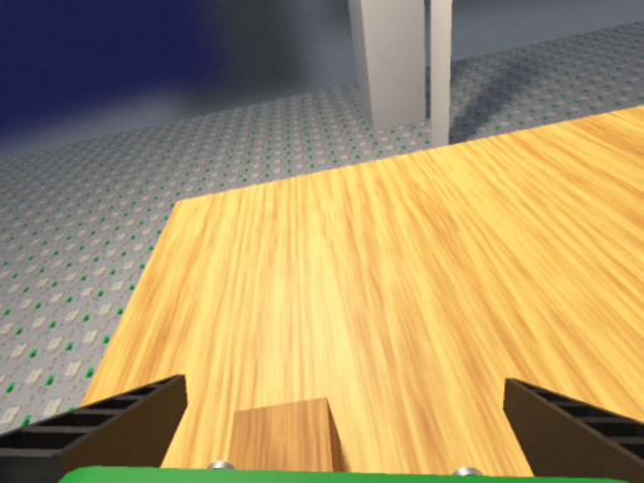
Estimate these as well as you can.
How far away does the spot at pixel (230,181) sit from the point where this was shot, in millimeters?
2741
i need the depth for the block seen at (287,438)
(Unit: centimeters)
19.1
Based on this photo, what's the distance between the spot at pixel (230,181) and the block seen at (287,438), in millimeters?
2691
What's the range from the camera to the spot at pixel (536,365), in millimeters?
254
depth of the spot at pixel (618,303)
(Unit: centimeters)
28.2
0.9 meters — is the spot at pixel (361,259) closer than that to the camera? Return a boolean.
True
